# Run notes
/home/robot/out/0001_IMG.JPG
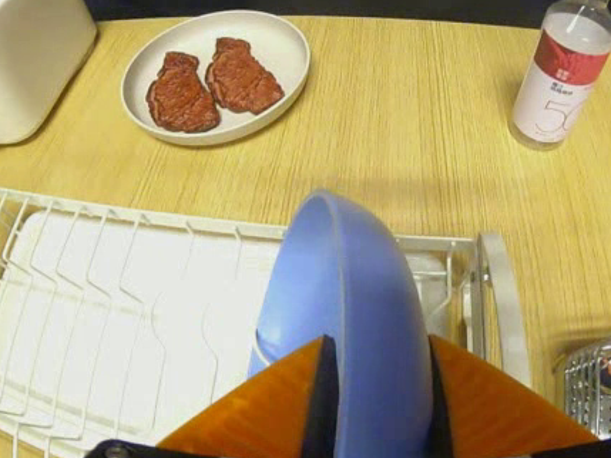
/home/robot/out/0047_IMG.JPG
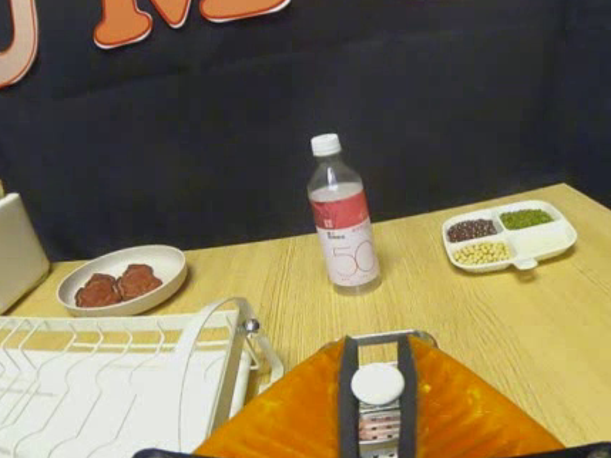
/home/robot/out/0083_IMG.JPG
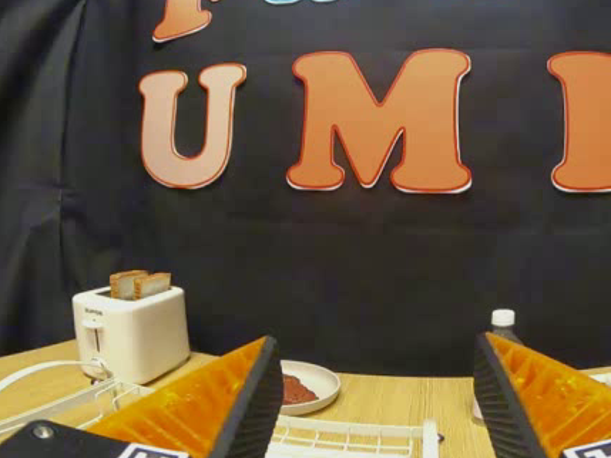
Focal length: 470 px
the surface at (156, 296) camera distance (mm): 717
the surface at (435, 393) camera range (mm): 654
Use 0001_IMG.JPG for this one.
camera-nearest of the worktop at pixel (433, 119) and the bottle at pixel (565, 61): bottle
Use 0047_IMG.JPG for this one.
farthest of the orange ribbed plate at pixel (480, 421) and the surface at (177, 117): surface at (177, 117)
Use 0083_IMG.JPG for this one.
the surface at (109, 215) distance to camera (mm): 1040
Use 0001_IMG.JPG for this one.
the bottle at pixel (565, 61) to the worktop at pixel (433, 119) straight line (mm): 142
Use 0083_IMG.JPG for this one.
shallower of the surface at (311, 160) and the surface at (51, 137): surface at (311, 160)
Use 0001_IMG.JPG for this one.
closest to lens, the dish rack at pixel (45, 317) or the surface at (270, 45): dish rack at pixel (45, 317)
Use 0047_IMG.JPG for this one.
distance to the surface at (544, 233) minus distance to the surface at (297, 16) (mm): -165
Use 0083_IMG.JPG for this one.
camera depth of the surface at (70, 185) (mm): 1081
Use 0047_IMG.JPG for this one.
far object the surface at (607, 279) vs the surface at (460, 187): surface at (460, 187)
